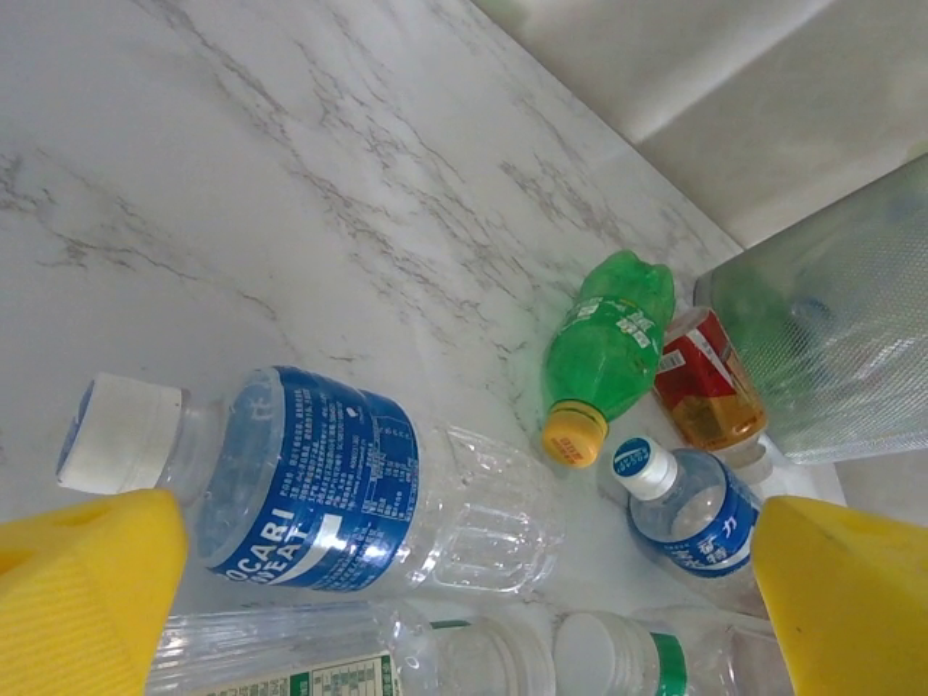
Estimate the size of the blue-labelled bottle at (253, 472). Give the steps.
Physical span ~ 15.5 cm
Edges: (64, 445), (561, 516)
Apparent span = sqrt((561 - 64)**2 + (516 - 445)**2) = 502 px
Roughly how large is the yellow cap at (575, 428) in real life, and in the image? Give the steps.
Physical span ~ 3.3 cm
Edges: (561, 463), (586, 403)
Apparent span = sqrt((586 - 561)**2 + (463 - 403)**2) = 65 px
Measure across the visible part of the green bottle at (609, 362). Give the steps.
Physical span ~ 6.0 cm
Edges: (557, 333), (652, 386)
Apparent span = sqrt((652 - 557)**2 + (386 - 333)**2) = 109 px
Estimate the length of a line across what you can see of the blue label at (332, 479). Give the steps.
Physical span ~ 5.8 cm
Edges: (298, 585), (361, 392)
Apparent span = sqrt((361 - 298)**2 + (585 - 392)**2) = 203 px
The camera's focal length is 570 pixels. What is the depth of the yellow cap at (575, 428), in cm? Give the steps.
Distance = focal length * physical span / apparent span = 570 * 3.3 / 65 = 28.9 cm
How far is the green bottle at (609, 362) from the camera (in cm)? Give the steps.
Distance = focal length * physical span / apparent span = 570 * 6.0 / 109 = 31.4 cm
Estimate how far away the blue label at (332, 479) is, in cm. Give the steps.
Distance = focal length * physical span / apparent span = 570 * 5.8 / 203 = 16.3 cm
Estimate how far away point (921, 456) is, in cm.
65.1
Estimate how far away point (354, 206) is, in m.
0.285
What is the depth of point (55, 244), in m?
0.186
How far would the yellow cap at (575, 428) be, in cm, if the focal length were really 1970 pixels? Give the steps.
Distance = focal length * physical span / apparent span = 1970 * 3.3 / 65 = 100.0 cm
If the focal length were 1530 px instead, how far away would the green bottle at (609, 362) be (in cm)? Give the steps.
Distance = focal length * physical span / apparent span = 1530 * 6.0 / 109 = 84.2 cm
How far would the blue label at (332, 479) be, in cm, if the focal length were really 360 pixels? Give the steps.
Distance = focal length * physical span / apparent span = 360 * 5.8 / 203 = 10.3 cm
